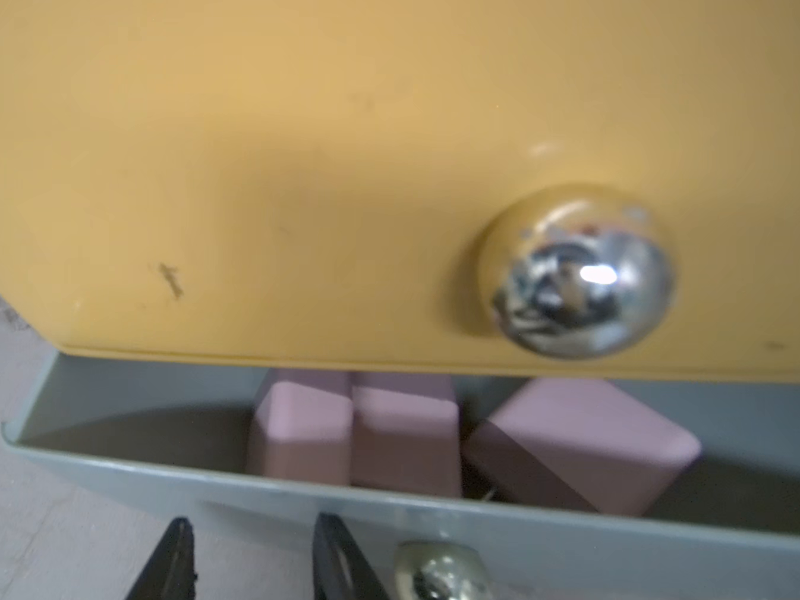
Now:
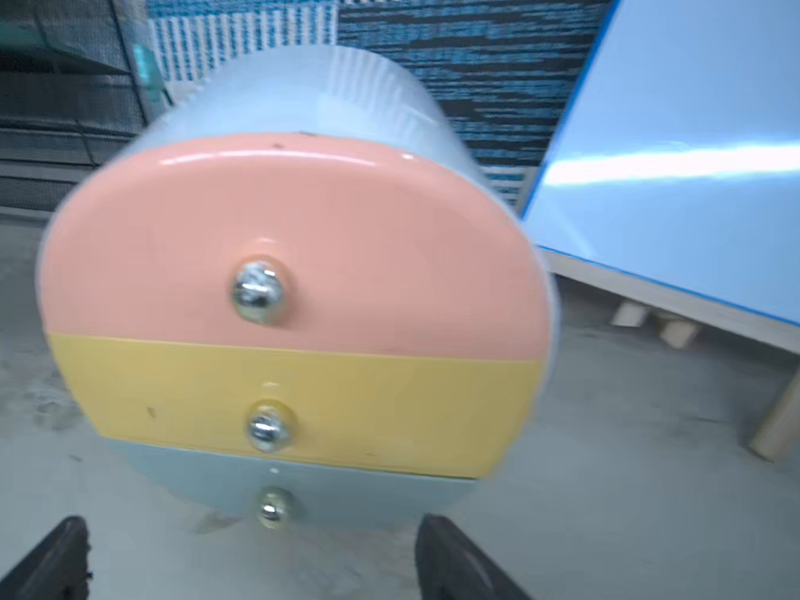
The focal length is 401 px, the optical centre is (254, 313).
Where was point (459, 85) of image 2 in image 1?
out of view
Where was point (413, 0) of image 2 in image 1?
out of view
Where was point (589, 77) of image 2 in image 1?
out of view
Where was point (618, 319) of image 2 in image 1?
out of view
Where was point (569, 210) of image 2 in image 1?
out of view
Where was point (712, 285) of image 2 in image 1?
out of view
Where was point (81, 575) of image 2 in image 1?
on the gripper
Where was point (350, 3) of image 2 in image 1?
out of view
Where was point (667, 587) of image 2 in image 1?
out of view
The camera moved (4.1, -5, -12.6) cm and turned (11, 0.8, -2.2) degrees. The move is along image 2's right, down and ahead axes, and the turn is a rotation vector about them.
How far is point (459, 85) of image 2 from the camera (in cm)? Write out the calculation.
Same point in image 1: out of view, so can't triangulate
Estimated depth ≈ 41.1 cm
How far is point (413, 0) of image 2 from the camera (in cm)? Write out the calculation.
Same point in image 1: out of view, so can't triangulate
Estimated depth ≈ 38.2 cm
